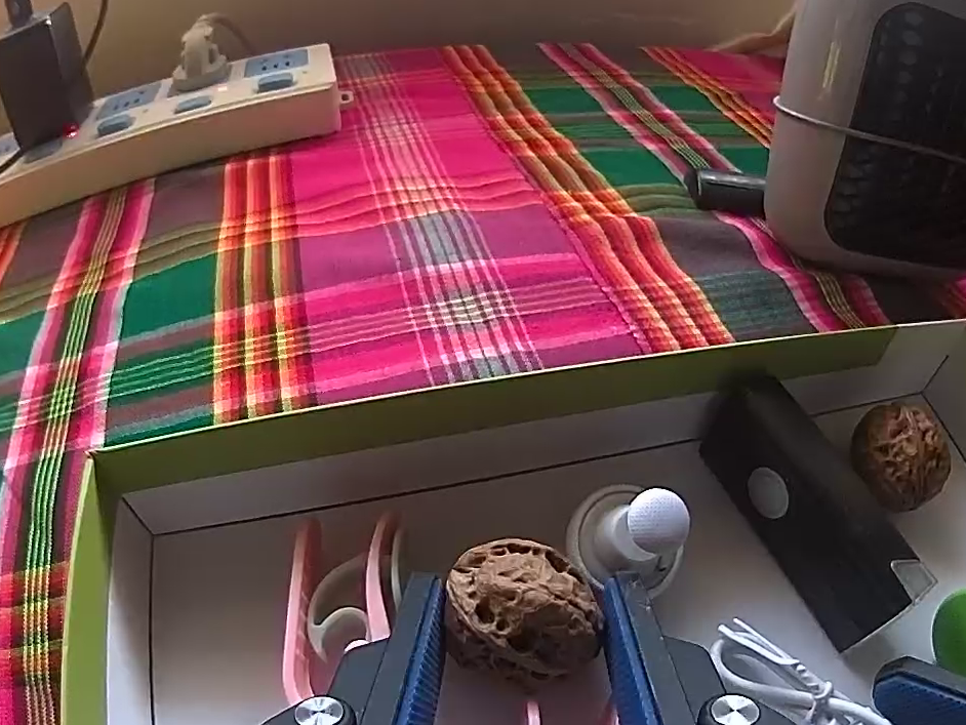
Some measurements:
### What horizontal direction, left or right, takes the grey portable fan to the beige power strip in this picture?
left

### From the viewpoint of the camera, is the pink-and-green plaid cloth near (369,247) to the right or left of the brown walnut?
left

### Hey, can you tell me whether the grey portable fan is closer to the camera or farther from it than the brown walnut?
farther

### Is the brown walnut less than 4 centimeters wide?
Yes

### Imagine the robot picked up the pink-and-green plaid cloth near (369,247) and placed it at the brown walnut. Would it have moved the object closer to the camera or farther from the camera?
closer

